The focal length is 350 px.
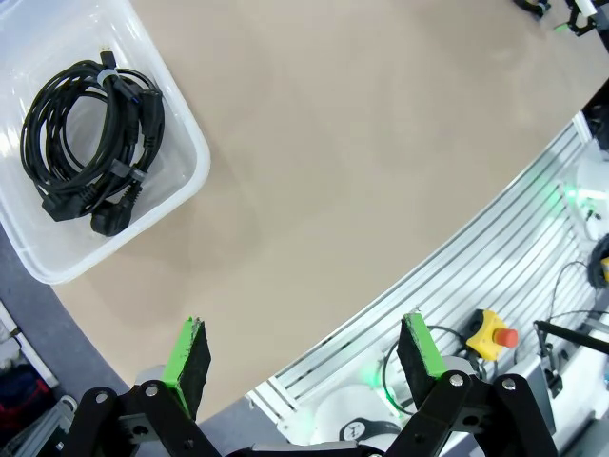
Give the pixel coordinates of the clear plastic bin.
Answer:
(182, 182)

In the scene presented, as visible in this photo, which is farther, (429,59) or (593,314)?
(593,314)

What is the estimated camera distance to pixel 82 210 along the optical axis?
304mm

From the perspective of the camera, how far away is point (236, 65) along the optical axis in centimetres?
38.2

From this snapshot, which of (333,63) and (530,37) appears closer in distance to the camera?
(333,63)

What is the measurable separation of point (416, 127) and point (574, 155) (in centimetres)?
61.1

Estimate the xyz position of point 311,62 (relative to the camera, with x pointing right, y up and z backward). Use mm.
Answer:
(11, 217, -398)

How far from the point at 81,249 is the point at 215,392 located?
24.5 cm

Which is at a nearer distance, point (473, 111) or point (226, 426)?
point (473, 111)

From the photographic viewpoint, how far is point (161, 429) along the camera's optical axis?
0.251 ft

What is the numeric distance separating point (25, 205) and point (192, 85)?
0.24m

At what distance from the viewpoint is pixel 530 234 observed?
2.164 feet

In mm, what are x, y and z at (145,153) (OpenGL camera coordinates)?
(-161, 83, -321)

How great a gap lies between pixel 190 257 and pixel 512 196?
642 millimetres

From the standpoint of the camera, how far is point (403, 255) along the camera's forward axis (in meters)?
0.44

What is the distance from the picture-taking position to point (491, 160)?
1.496ft

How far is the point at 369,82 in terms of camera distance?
0.41 m

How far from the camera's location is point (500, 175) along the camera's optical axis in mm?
460
